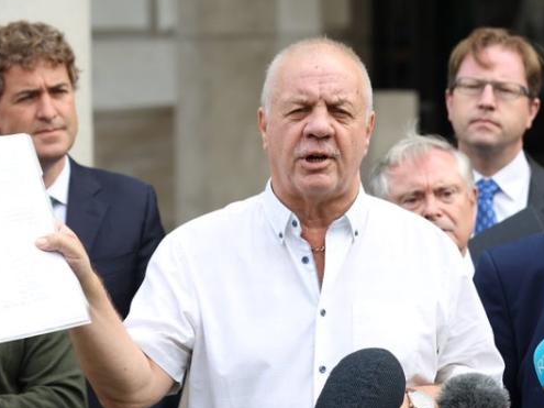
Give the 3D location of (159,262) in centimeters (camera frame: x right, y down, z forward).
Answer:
(-30, 16, 502)

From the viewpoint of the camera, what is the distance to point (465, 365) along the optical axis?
16.4 feet

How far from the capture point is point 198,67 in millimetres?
14544

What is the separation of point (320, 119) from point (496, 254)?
1.02m

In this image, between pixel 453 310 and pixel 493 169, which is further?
pixel 493 169

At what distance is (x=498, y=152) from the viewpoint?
24.0 feet

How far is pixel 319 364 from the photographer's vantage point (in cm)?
486

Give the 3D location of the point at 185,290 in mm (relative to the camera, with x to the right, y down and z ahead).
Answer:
(-232, 232, 4968)

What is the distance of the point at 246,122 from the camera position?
1449 cm

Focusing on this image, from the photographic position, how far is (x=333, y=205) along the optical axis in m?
5.00

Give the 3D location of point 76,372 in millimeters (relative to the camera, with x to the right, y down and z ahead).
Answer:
(-559, 480, 5303)

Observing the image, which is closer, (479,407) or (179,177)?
(479,407)

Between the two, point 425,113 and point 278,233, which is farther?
point 425,113

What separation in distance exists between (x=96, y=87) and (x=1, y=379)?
36.9 feet

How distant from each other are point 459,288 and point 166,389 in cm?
85

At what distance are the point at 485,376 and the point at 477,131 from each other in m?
3.22

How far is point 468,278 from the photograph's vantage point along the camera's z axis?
5065 millimetres

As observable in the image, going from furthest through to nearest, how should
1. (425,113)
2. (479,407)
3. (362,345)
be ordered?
(425,113), (362,345), (479,407)

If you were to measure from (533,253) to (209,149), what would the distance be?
904cm

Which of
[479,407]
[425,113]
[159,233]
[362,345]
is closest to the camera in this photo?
[479,407]

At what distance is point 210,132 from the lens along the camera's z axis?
569 inches

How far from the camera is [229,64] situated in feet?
47.7

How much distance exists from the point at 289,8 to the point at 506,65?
7578 millimetres
